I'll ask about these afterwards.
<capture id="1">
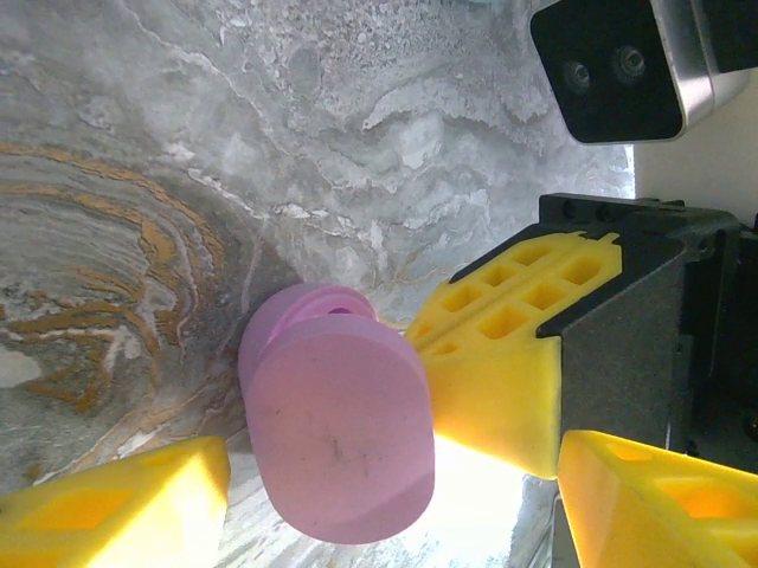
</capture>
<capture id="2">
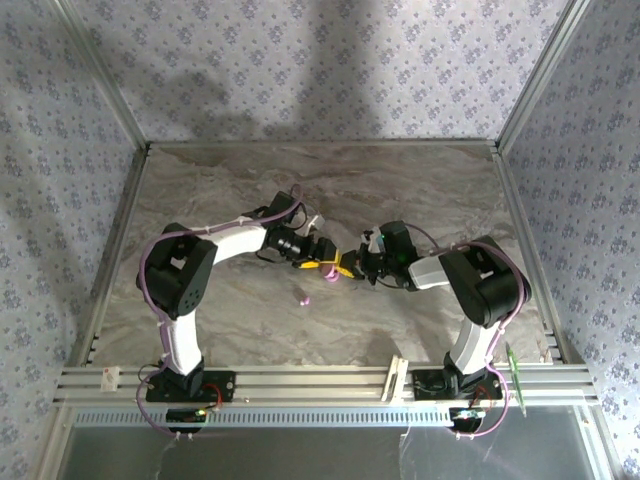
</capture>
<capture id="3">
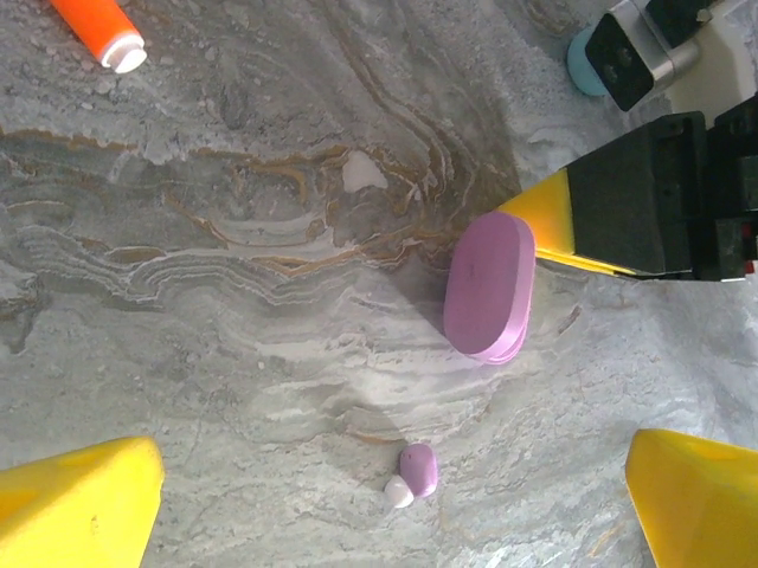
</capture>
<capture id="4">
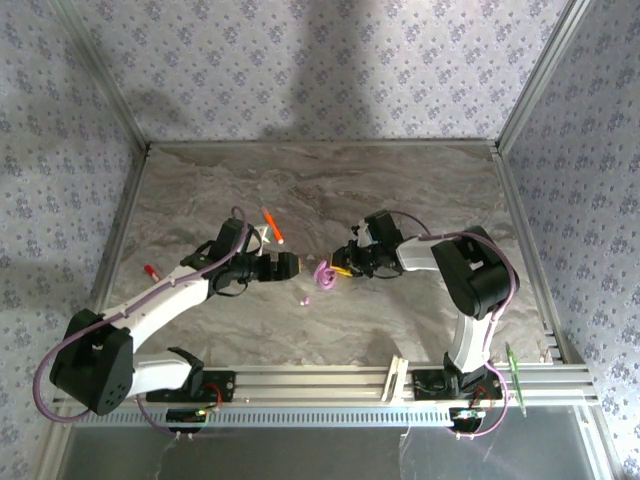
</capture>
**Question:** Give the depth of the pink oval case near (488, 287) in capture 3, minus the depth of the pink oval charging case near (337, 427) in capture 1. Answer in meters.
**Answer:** 0.084 m.

